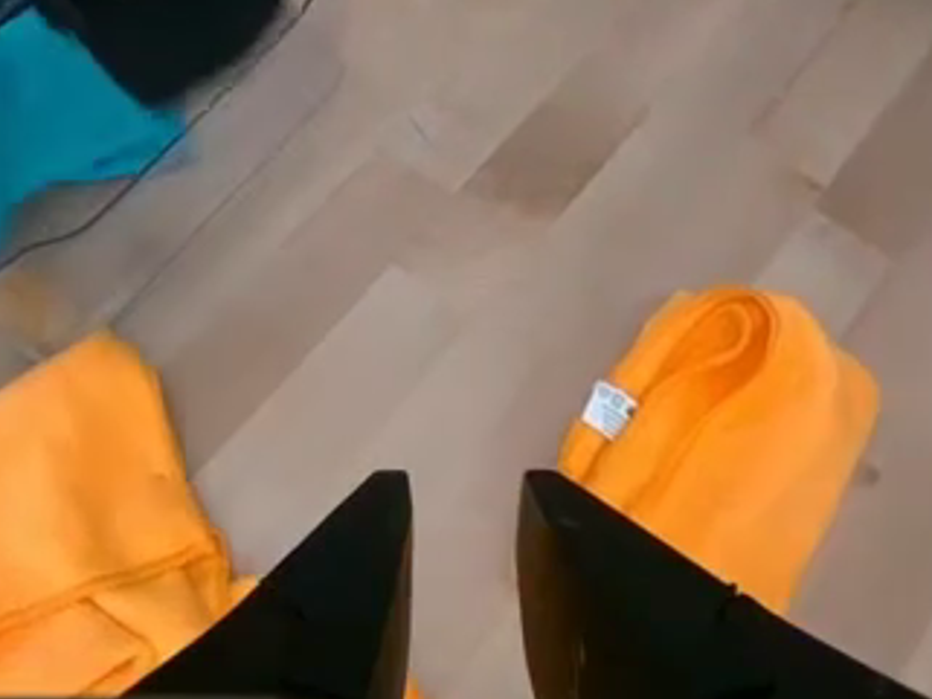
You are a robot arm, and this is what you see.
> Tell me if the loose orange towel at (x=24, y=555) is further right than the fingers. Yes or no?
No.
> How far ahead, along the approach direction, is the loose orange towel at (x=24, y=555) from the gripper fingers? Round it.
Roughly 23 centimetres ahead of the tips.
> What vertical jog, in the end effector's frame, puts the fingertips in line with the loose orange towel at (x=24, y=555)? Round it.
The gripper should go 14 centimetres down.
